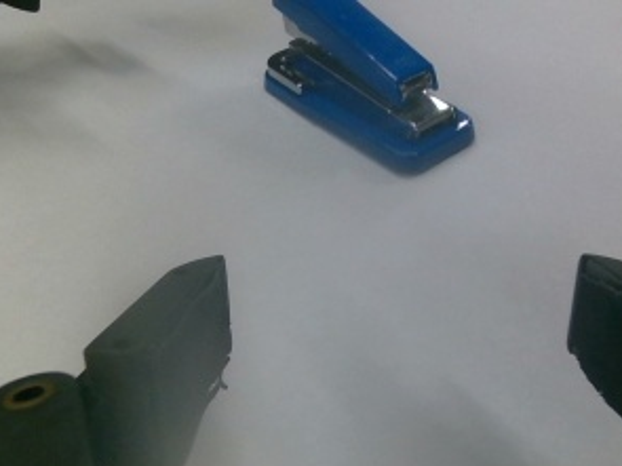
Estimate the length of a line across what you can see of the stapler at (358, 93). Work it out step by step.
True size ≈ 5.4 cm
Endpoints: (334, 130), (397, 35)
Size in the image = √((397 − 334)² + (130 − 35)²) = 114 px
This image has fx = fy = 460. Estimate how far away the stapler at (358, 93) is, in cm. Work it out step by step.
Depth = focal length × true size / size in the image = 460 × 5.4 / 114 = 21.8 cm
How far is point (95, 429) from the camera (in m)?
0.063
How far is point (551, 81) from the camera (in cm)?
26.1
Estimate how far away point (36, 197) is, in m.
0.226
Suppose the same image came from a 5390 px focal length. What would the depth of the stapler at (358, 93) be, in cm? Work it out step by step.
Depth = focal length × true size / size in the image = 5390 × 5.4 / 114 = 255.3 cm
